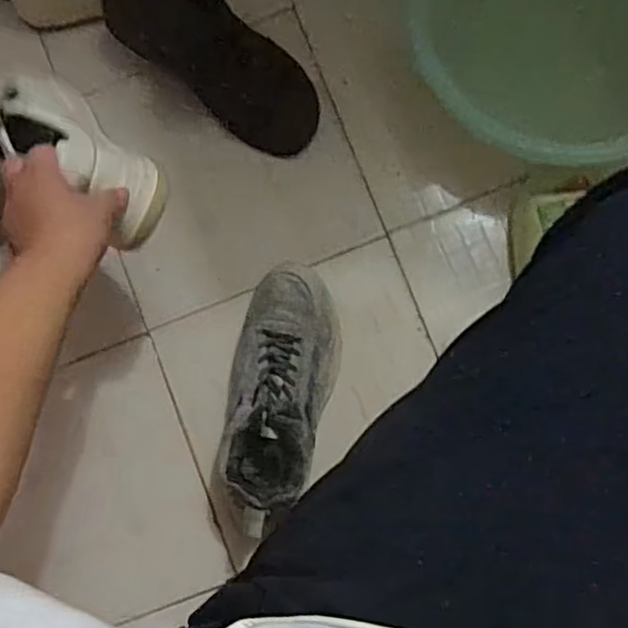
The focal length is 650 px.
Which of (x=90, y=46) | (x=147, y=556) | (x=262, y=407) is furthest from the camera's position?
(x=90, y=46)

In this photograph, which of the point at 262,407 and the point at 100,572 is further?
the point at 100,572

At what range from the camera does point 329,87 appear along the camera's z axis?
31.55 inches

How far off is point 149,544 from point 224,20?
600 mm

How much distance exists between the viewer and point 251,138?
77.4cm

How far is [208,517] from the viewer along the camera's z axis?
73.9cm

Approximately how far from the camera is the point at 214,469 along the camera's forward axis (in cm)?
75.0

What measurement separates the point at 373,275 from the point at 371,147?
6.02 inches

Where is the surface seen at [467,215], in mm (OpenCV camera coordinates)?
(176, -112, 762)

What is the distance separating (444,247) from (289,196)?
0.189 m

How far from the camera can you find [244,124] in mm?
771

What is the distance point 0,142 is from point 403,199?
42.7 cm

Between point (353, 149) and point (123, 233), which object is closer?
point (123, 233)

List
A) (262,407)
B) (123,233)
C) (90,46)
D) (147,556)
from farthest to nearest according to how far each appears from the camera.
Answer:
(90,46)
(147,556)
(262,407)
(123,233)

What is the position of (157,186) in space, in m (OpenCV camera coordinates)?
(-0.133, -0.107, 0.561)

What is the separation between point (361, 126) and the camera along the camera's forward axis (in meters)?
0.794

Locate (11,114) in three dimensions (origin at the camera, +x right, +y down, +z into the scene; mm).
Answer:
(-252, -164, 556)

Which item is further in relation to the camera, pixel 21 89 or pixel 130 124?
pixel 130 124

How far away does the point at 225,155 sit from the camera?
2.545 feet

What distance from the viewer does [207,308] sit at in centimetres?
77.6

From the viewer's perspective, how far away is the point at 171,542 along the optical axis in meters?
0.735

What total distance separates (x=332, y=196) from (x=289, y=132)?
87 millimetres

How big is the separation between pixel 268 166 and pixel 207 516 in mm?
412
